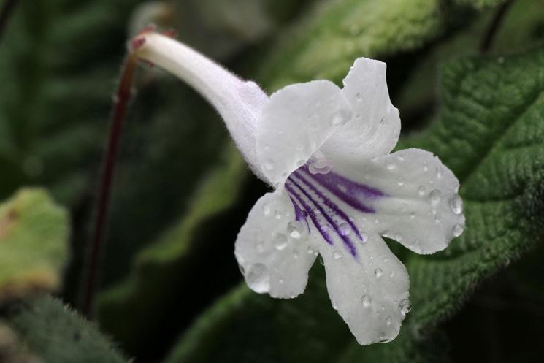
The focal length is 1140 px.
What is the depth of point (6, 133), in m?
0.176
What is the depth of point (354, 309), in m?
0.100
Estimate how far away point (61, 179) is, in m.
0.179
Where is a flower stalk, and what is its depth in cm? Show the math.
Pixel: (106, 180)
Edges: (85, 312), (133, 47)
Size in pixels = sqrt((133 - 85)^2 + (312 - 47)^2) = 269 px
True size ≈ 3.1 cm
Depth = focal length * true size / size in pixels = 1140 * 3.1 / 269 = 13.1 cm
